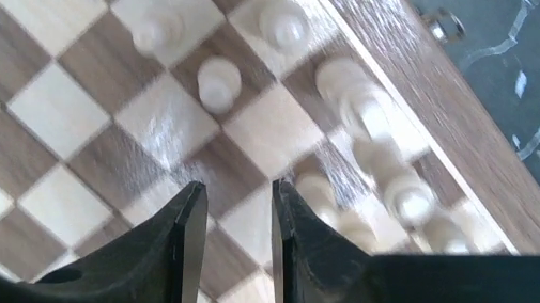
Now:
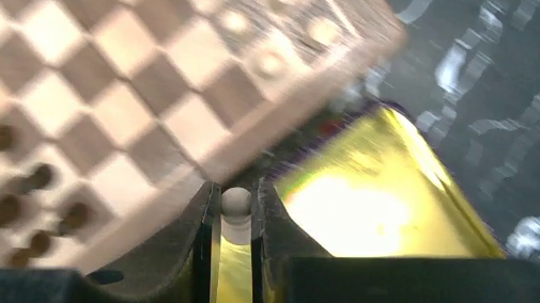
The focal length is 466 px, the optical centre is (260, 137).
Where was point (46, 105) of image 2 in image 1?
out of view
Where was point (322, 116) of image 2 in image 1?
out of view
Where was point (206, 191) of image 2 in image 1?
on the gripper
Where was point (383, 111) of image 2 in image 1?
out of view
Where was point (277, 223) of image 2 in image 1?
on the gripper
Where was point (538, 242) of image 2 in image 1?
out of view
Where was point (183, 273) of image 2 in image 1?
on the gripper
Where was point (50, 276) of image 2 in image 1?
on the gripper
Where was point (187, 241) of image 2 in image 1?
on the gripper
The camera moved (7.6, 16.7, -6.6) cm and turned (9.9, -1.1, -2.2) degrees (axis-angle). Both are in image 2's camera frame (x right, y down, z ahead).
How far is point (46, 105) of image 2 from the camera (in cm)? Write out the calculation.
Same point in image 1: out of view, so can't triangulate
Depth ≈ 27.0 cm
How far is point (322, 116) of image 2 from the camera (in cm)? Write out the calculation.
Same point in image 1: out of view, so can't triangulate
Depth ≈ 27.8 cm
